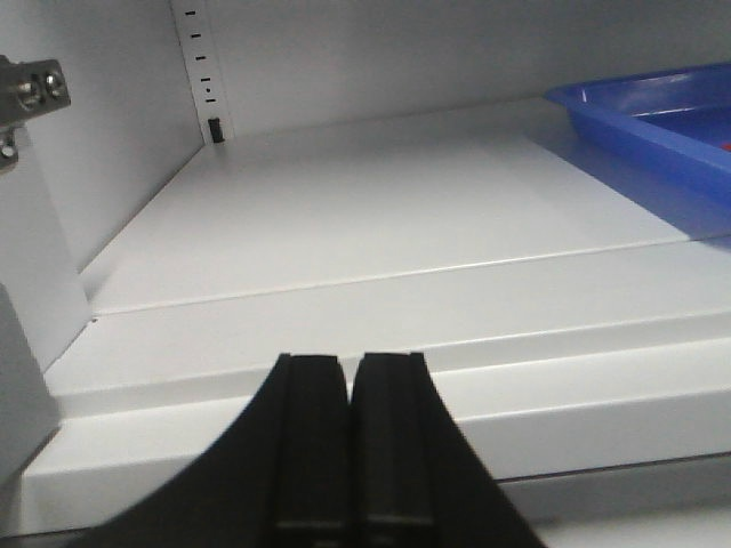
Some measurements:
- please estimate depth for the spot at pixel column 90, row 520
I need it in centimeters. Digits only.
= 16.7
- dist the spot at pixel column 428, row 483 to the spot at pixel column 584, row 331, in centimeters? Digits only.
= 12.4
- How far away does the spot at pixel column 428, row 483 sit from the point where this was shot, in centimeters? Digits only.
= 7.6
